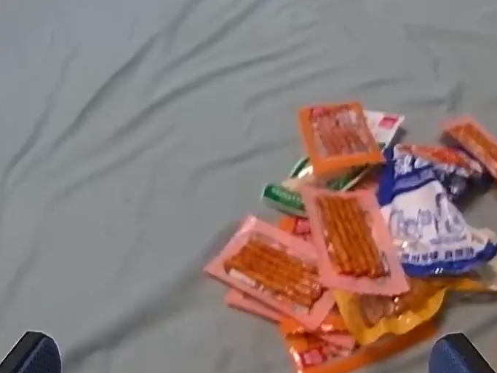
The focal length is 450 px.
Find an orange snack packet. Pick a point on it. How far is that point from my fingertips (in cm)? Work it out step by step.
Where the fingertips would meet: at (246, 321), depth ≈ 13.1 cm
Orange snack packet: at (338, 137), depth ≈ 38.6 cm
Forward = object depth − fingertip depth = 38.6 − 13.1 = 25.5 cm
Right of the fingertips ≈ 8.0 cm
Down from the fingertips ≈ -9.4 cm
Distance = √(forward² + right² + down²) = √(25.5² + 8.0² + (-9.4)²) = 28.3 cm
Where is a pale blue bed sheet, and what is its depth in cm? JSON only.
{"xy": [95, 140], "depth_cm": 47.7}
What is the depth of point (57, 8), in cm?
69.2
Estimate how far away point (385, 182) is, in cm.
34.9
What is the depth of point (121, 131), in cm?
47.5
